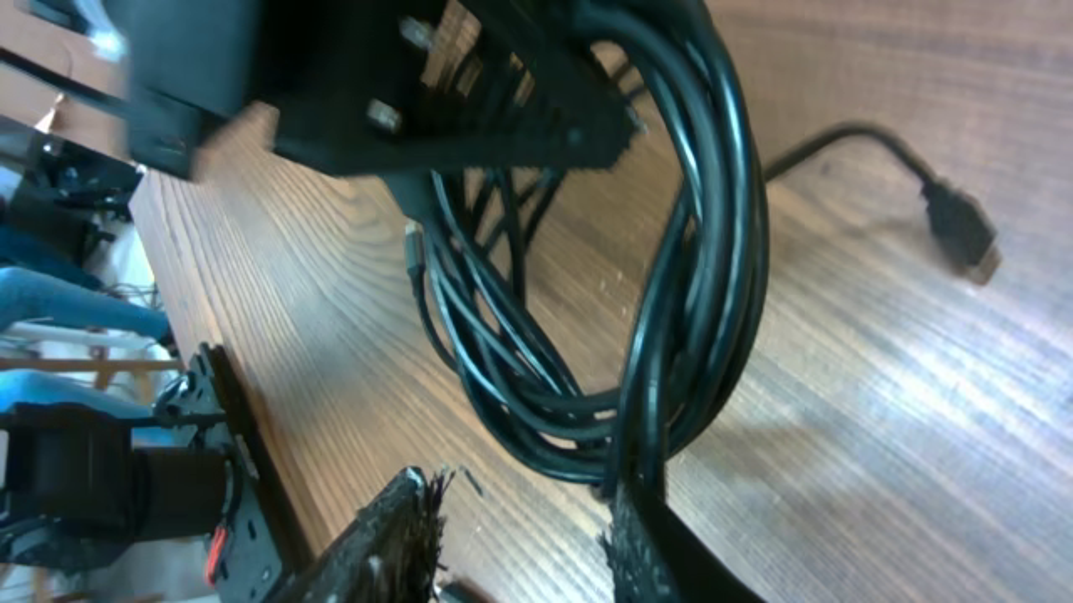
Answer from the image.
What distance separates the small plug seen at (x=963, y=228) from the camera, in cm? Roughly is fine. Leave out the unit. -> 21
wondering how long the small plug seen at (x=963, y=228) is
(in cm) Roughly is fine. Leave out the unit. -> 4
